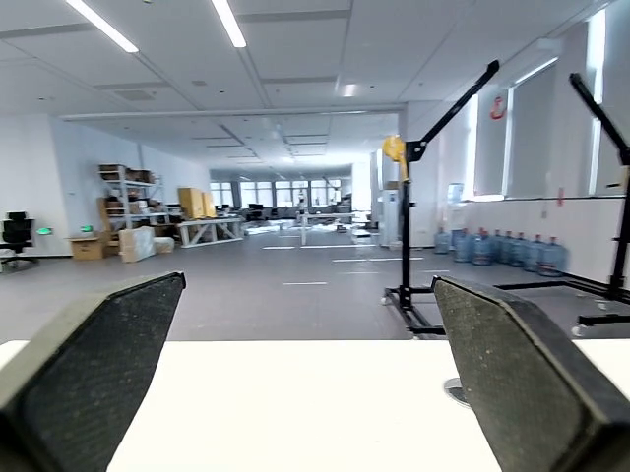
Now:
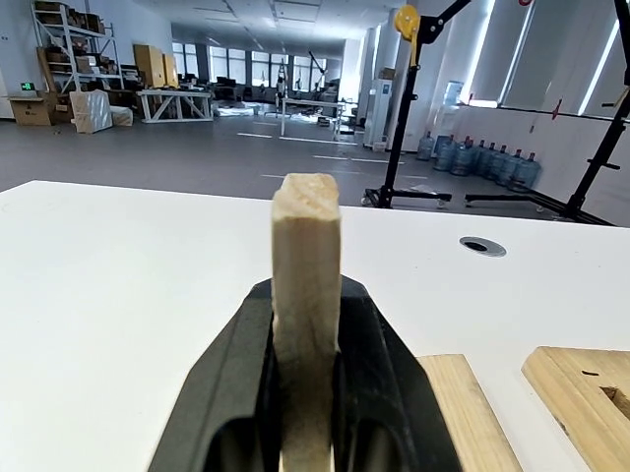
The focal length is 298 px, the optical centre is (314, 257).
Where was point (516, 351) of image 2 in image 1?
out of view
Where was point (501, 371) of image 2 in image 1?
out of view
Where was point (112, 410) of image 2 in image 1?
out of view
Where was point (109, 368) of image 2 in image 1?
out of view
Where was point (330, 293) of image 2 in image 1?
moved
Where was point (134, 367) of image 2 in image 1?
out of view
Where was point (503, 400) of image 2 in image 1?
out of view
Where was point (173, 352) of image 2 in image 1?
out of view
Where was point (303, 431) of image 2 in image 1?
out of view
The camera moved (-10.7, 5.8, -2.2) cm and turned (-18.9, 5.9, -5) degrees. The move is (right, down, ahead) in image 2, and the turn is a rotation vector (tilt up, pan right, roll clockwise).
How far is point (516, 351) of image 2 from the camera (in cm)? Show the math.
Match in image 1: out of view, so can't triangulate
Estimated depth ≈ 23.8 cm
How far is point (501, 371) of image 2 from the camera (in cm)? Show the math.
Match in image 1: out of view, so can't triangulate
Estimated depth ≈ 21.8 cm
